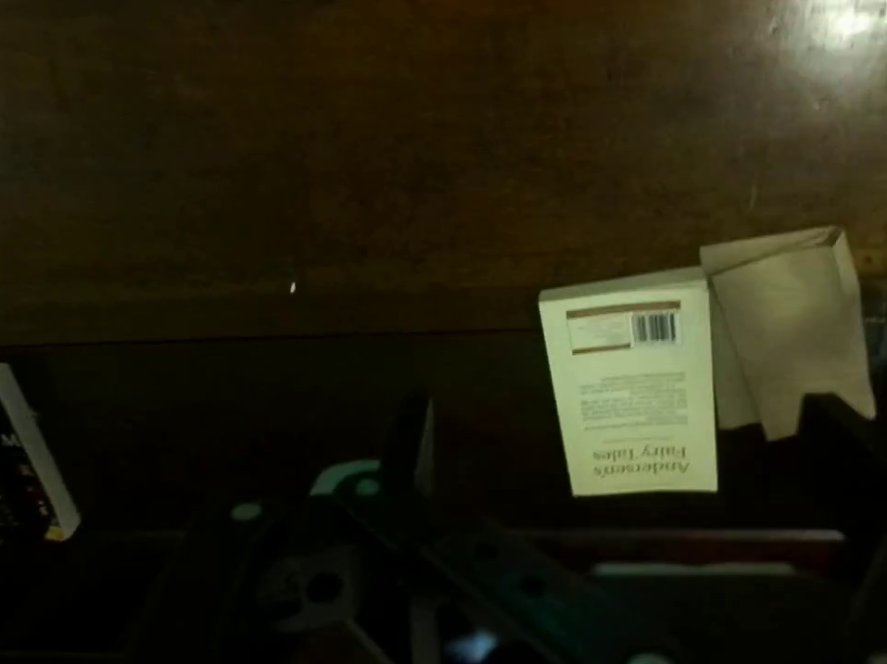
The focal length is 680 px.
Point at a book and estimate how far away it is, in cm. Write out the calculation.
Pixel: (625, 327)
Edges: (553, 386), (711, 379)
Span in the image = √((711 − 553)² + (386 − 379)²) = 158 px
Real span ≈ 12.4 cm
Distance = focal length × real span ÷ span in the image = 680 × 12.4 ÷ 158 = 53.4 cm
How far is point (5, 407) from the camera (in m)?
0.62
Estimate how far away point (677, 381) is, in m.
0.54
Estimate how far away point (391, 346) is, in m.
0.59
